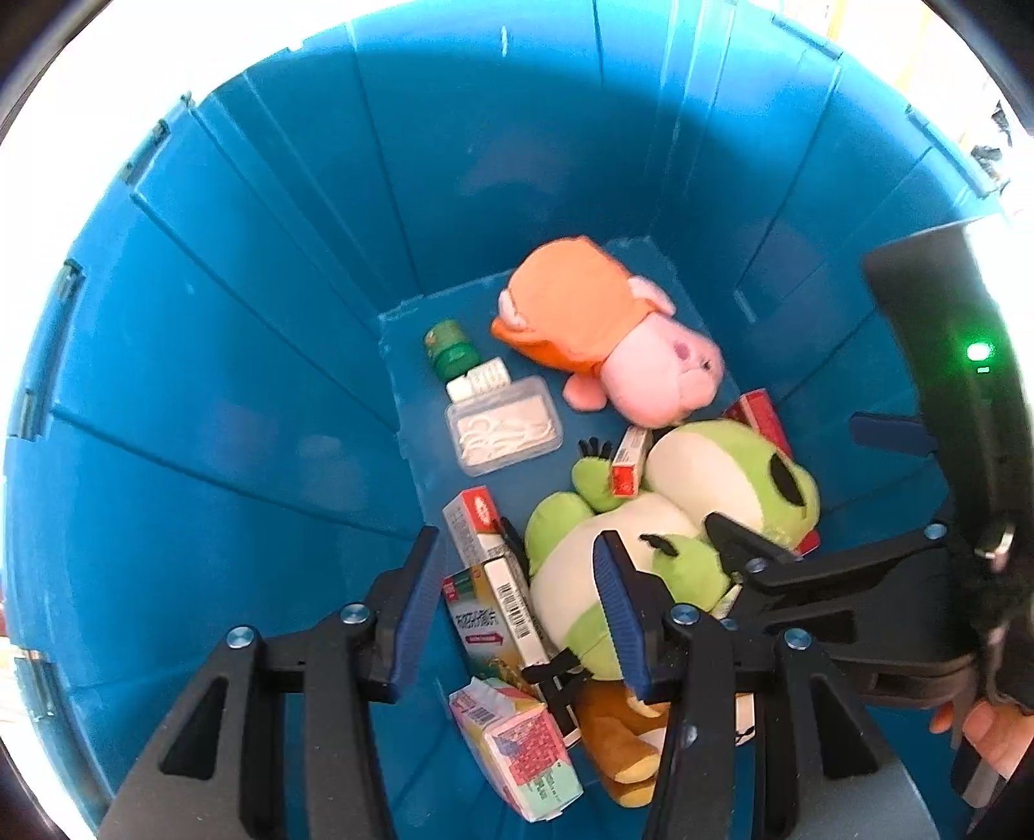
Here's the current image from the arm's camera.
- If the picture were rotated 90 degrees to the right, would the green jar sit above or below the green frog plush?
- Above
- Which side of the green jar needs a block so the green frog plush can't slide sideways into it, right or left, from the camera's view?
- Right
